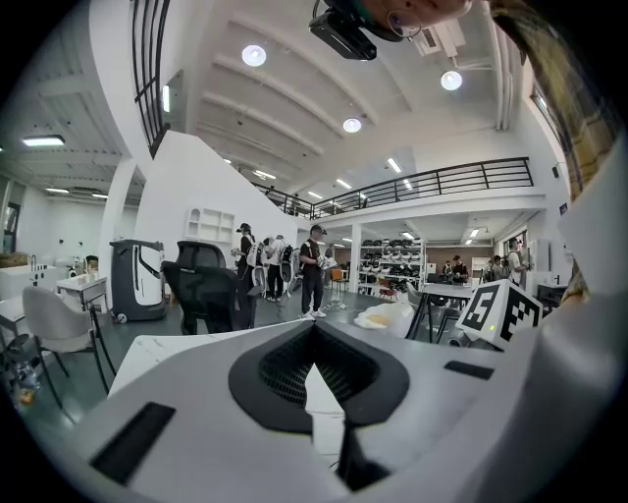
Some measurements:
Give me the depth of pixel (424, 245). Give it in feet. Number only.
10.7
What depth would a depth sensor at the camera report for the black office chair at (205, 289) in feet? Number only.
2.4
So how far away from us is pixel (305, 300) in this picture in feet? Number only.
8.1
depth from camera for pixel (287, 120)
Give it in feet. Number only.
14.6
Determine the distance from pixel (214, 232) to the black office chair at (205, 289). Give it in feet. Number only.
8.3
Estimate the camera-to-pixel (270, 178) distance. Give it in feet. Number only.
23.5
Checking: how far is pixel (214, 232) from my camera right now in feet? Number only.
9.0
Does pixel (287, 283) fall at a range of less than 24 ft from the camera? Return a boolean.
True
